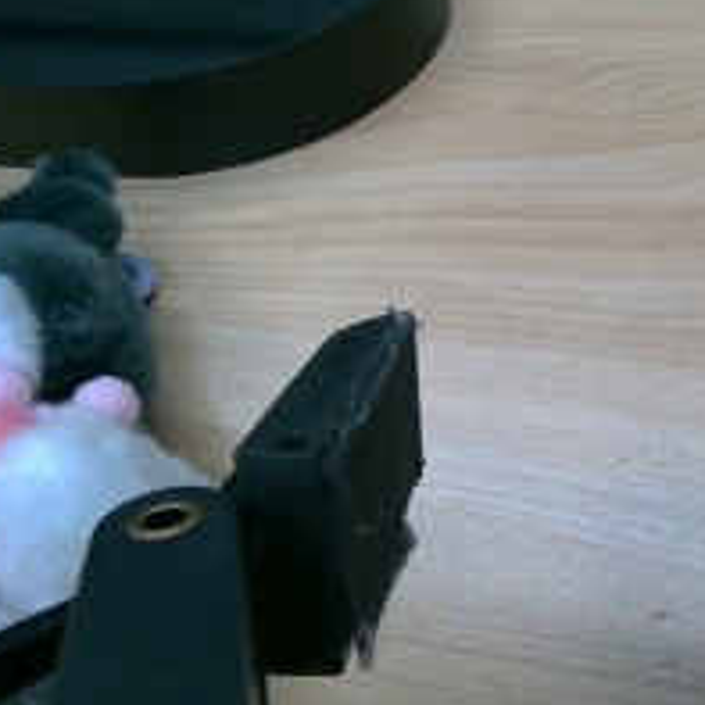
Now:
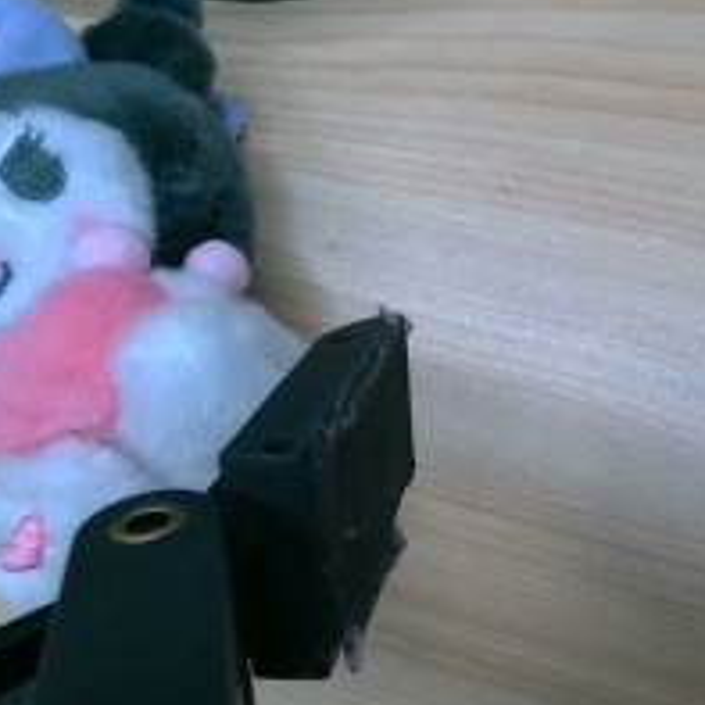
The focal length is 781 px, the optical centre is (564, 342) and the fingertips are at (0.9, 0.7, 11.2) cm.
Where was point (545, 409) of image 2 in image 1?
[455, 528]
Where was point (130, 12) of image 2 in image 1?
[41, 183]
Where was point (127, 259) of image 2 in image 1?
[5, 394]
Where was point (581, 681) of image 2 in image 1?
out of view
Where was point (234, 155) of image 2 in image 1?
[132, 300]
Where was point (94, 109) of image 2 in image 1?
out of view
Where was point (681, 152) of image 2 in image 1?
[577, 273]
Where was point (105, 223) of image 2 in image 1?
out of view
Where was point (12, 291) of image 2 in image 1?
out of view
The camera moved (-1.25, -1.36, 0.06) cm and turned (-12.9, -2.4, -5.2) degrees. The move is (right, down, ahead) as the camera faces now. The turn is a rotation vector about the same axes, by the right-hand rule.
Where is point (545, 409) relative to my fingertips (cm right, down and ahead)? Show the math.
Match in image 1: (455, 528)
Lens distortion: small
Corrected for the turn = (455, 528) rotated by (12.9, 2.4, 5.2) degrees = (483, 340)
Parallax in y = 340 - 409 = -69 px
Pixels from centre = 340 - 342 = -2 px
Depth = (focal length · move down - pixels from centre · move ahead) / parallax = (781 · (-1.36) - (-2) · 0.06) / (-69) = (-1062.16 - (-0.12)) / (-69) = -1062.04 / (-69) = 15.4 cm
Right of the camera = (x - centre x) · depth / focal length = (545 - 564) · 15.4 / 781 = -0.4 cm
Down from the camera = (y - centre y) · depth / focal length = (409 - 342) · 15.4 / 781 = 1.3 cm
Offset = (right, down, depth) - fingertips = (-0.4, 1.3, 15.4) - (0.9, 0.7, 11.2) = (-1.3, 0.6, 4.2) cm
Between the fingers? no
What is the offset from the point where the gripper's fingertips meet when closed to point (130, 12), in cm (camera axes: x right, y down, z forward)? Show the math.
Match in image 1: (41, 183)
Lens distortion: small
Corrected for the turn = (41, 183) rotated by (12.9, 2.4, 5.2) degrees = (72, -55)
Parallax in y = -55 - 12 = -67 px
Pixels from centre = -55 - 342 = -397 px
Depth = (focal length · move down - pixels from centre · move ahead) / parallax = (781 · (-1.36) - (-397) · 0.06) / (-67) = (-1062.16 - (-23.82)) / (-67) = -1038.34 / (-67) = 15.5 cm
Right of the camera = (x - centre x) · depth / focal length = (130 - 564) · 15.5 / 781 = -8.6 cm
Down from the camera = (y - centre y) · depth / focal length = (12 - 342) · 15.5 / 781 = -6.5 cm
Offset = (right, down, depth) - fingertips = (-8.6, -6.5, 15.5) - (0.9, 0.7, 11.2) = (-9.5, -7.2, 4.3) cm
Between the fingers? no
